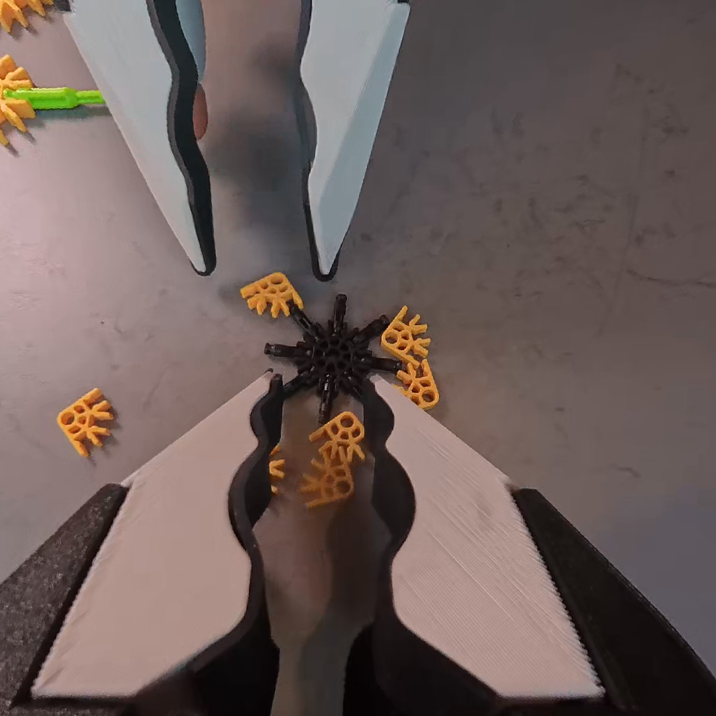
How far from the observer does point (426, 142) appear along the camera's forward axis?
0.200 m

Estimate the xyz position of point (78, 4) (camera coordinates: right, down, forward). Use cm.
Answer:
(-6.3, -7.7, 13.0)

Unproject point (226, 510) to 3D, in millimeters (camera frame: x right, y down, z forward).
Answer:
(-23, 26, 87)

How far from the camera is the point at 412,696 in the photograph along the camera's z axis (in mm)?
67

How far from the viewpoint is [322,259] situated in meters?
0.158

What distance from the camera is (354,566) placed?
0.139 metres

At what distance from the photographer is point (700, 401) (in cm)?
16.5

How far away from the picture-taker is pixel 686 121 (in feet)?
0.686

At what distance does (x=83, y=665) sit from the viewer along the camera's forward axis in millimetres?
59

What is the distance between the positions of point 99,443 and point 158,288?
0.053m

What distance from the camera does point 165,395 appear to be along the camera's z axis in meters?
0.156

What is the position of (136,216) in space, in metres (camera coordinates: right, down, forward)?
(-0.074, -0.045, 0.180)

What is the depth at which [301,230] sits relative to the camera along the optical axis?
182mm
